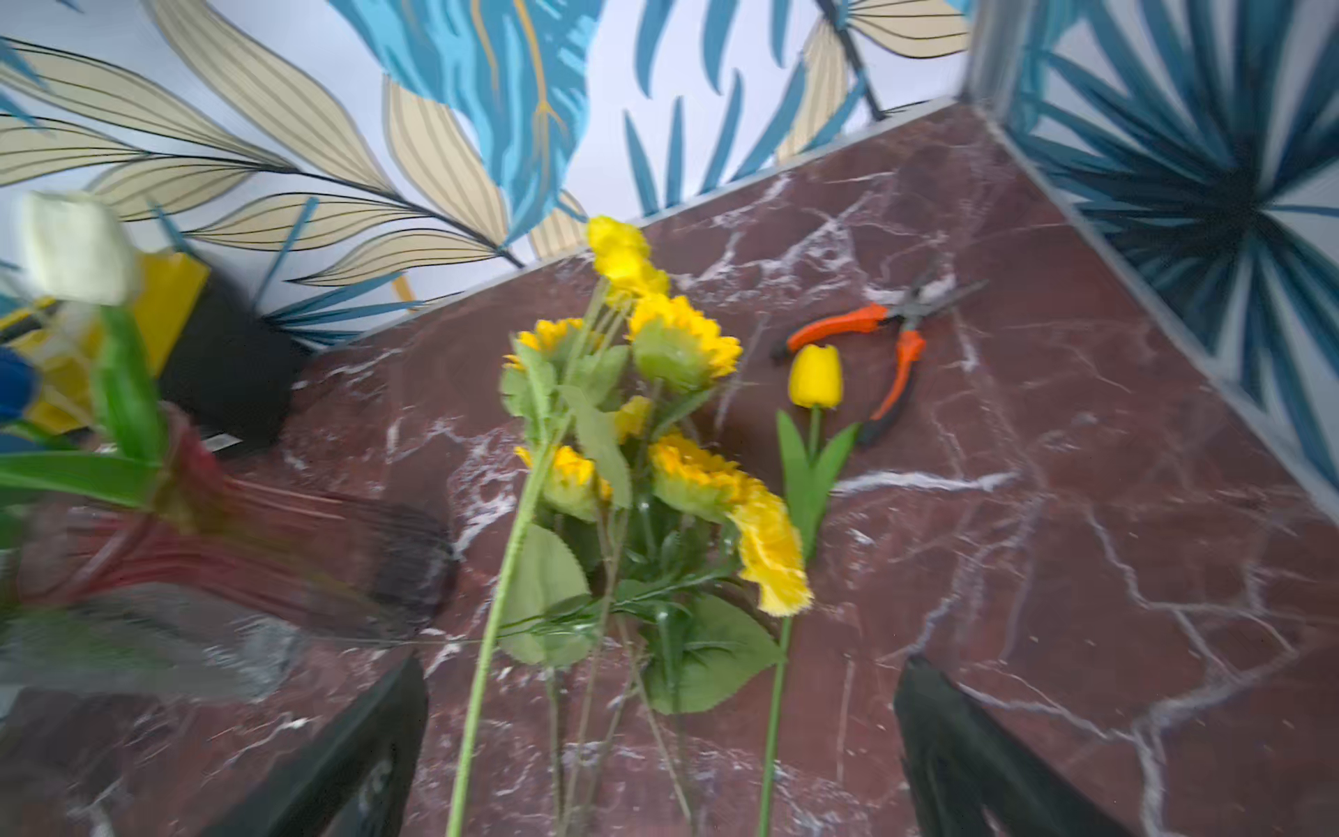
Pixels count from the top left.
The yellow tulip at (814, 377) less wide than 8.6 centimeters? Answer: yes
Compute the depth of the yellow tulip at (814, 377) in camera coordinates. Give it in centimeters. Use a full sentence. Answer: Relative to the camera, the yellow tulip at (814, 377) sits at a depth of 34.5 centimeters.
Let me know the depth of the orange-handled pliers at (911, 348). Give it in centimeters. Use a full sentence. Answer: The orange-handled pliers at (911, 348) is at a depth of 34.3 centimeters.
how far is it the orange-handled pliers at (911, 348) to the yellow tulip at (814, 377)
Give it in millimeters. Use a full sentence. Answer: The yellow tulip at (814, 377) lies at a distance from the orange-handled pliers at (911, 348) of about 73 millimeters.
